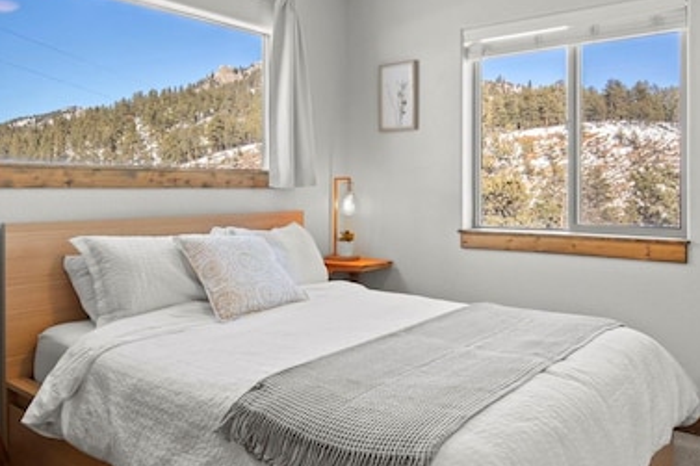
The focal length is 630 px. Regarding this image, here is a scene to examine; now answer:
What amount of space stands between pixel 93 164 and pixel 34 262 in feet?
1.92

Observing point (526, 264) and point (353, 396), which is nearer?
point (353, 396)

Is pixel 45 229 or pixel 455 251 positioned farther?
pixel 455 251

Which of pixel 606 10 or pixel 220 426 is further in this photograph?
pixel 606 10

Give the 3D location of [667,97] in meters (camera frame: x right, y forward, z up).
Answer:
(1.64, 3.19, 0.70)

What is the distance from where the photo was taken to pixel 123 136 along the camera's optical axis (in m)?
3.24

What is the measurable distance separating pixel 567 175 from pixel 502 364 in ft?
6.35

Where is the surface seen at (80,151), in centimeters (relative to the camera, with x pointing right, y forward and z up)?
(-130, 309, 40)

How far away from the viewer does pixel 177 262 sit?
9.45 feet

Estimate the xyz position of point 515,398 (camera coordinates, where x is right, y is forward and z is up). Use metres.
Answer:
(0.44, 1.71, -0.44)

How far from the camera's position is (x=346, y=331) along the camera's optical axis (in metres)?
2.42

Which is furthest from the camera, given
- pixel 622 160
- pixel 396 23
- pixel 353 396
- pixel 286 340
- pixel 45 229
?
pixel 396 23

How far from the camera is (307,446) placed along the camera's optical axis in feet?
5.06

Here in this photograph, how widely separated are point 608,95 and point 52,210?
287 centimetres

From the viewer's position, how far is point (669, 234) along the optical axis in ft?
10.5

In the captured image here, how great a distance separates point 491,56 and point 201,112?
1.73 metres

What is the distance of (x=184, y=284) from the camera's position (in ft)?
9.32

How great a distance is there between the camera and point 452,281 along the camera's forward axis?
12.8 feet

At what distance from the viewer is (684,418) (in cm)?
242

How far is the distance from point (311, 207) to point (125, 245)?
1555 millimetres

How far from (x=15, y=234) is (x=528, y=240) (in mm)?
2550

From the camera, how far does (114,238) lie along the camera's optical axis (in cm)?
286

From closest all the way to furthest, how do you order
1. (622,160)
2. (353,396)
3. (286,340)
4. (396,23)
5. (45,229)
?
(353,396)
(286,340)
(45,229)
(622,160)
(396,23)
